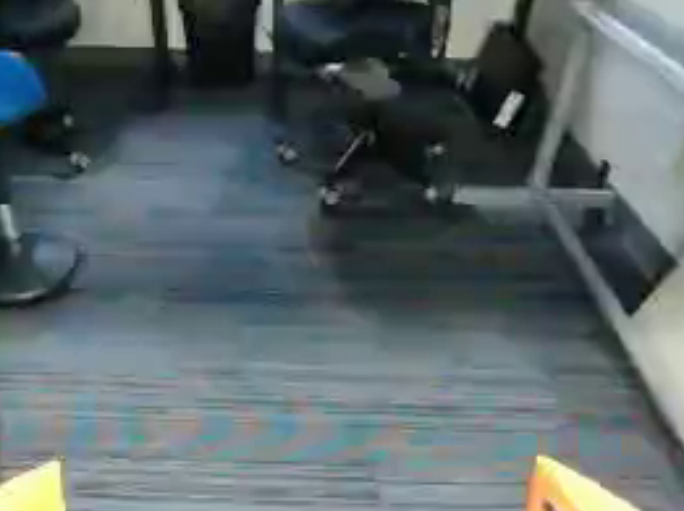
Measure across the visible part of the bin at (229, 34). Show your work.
Real span ≈ 31.4 cm
Opposite edges: (187, 34), (255, 34)
Span in pixels = 255 - 187 = 68 px
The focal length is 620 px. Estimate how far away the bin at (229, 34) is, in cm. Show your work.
Distance = focal length * real span / span in pixels = 620 * 31.4 / 68 = 286.3 cm
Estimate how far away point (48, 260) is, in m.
1.698
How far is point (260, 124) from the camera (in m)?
2.621
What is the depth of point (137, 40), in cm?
311.2
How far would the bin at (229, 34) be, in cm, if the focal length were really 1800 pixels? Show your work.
Distance = focal length * real span / span in pixels = 1800 * 31.4 / 68 = 831.2 cm
